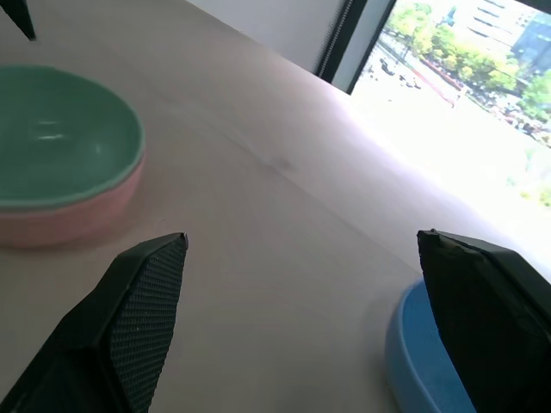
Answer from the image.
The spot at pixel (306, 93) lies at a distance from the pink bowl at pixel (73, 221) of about 50cm.
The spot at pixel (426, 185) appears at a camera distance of 49cm.
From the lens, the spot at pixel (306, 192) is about 38cm away.
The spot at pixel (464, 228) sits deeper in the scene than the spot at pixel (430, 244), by 34cm.
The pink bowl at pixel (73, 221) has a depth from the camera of 21cm.
